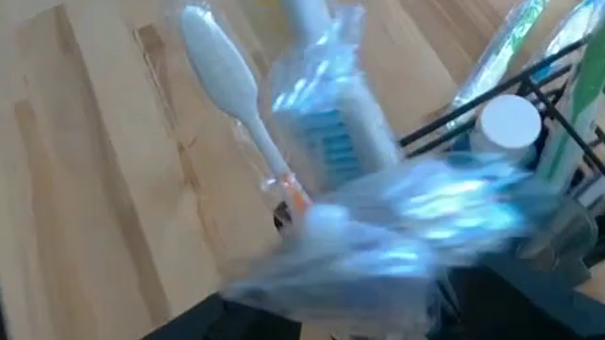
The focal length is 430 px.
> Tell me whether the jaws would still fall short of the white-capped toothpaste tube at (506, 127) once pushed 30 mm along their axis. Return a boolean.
true
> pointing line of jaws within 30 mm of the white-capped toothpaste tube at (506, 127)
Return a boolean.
false
